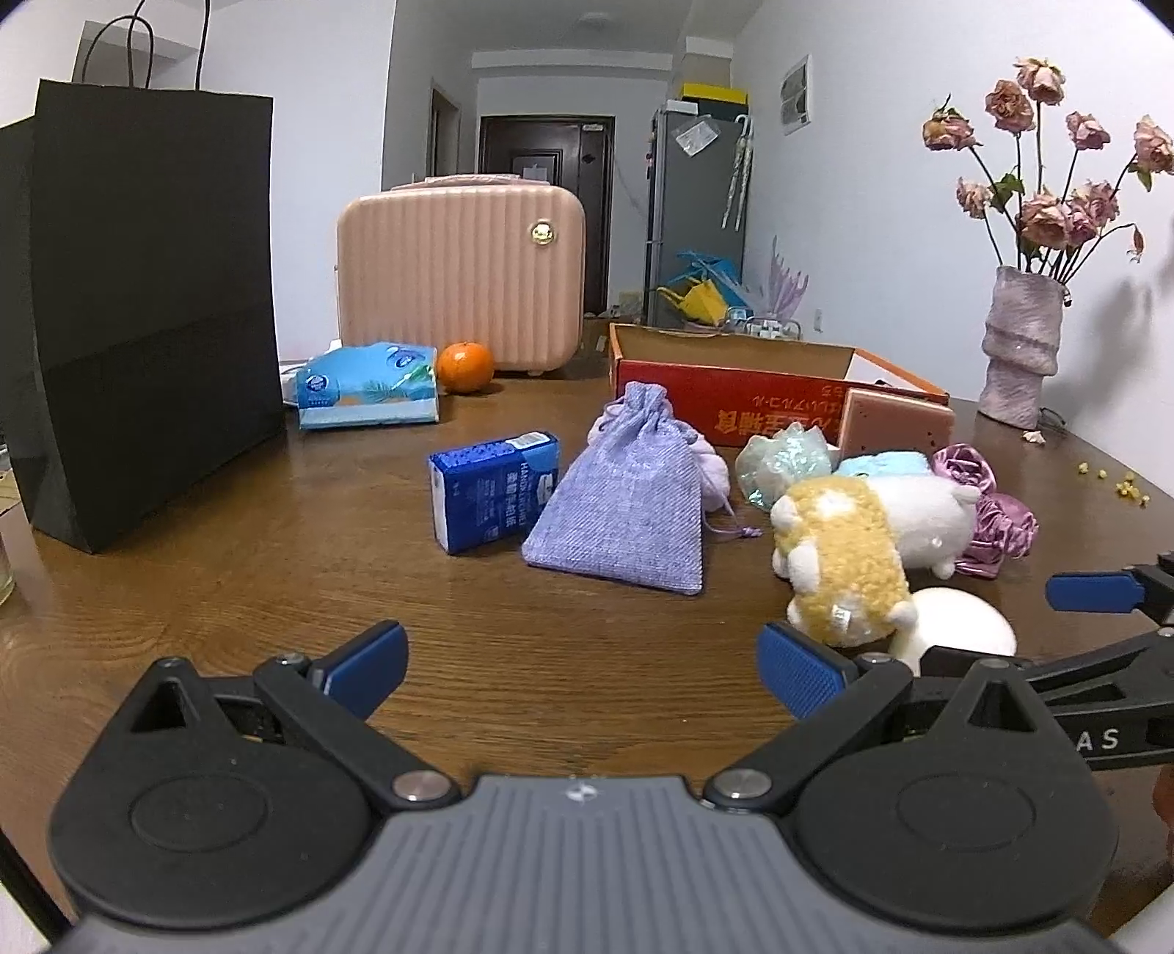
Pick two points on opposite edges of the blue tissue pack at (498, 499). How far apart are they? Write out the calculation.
Real size ≈ 5.6 cm
Opposite edges: (486, 443), (507, 536)
Size in the image = √((507 − 486)² + (536 − 443)²) = 95 px
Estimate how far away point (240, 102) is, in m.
0.306
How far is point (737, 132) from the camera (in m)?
2.609
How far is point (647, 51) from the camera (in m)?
3.429
